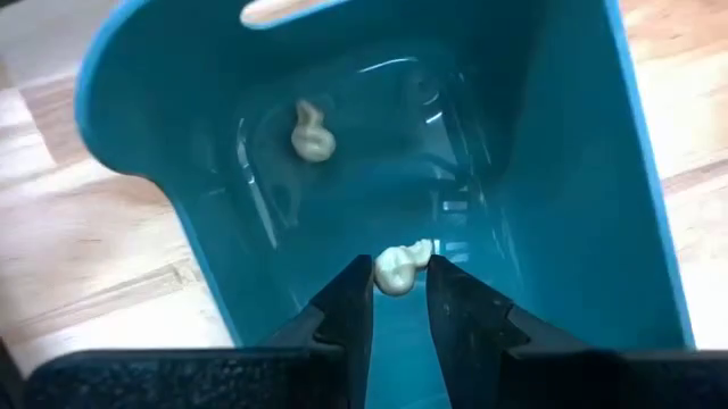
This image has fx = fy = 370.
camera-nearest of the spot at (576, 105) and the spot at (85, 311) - the spot at (576, 105)
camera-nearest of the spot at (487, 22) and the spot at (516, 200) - the spot at (487, 22)
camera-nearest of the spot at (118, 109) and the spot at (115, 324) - the spot at (118, 109)
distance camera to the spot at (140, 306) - 13.3 cm
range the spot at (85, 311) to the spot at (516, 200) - 15.8 cm
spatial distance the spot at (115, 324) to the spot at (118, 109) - 9.5 cm
